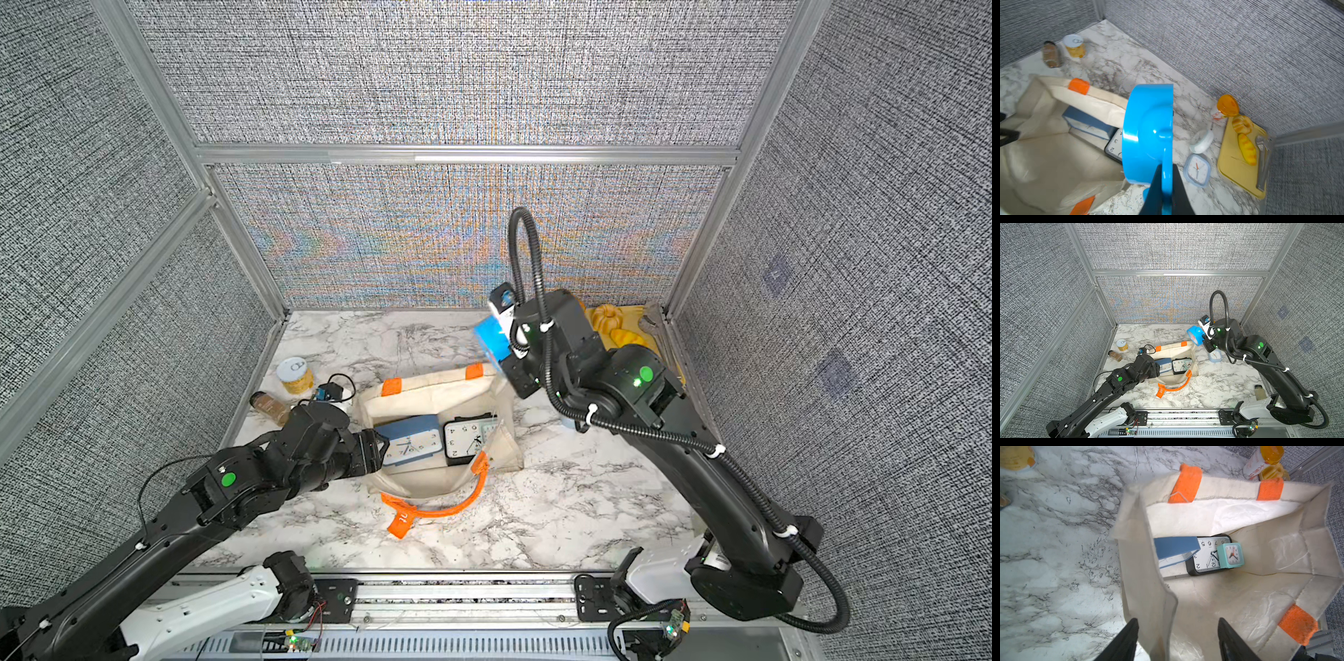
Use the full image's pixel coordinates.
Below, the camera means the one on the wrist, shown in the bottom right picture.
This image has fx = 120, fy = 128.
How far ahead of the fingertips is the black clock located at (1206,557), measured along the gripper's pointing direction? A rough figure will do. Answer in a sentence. Measured along the approach axis, the fingertips are short of the black clock located at (1206,557) by 23 cm.
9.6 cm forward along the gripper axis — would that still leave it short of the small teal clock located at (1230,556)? Yes
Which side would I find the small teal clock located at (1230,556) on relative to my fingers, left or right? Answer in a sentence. With respect to the fingers, the small teal clock located at (1230,556) is located on the right.
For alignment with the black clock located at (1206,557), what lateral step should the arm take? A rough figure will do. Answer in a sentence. Centering the tool tip on the black clock located at (1206,557) calls for a sideways translation of 8 cm to the right.
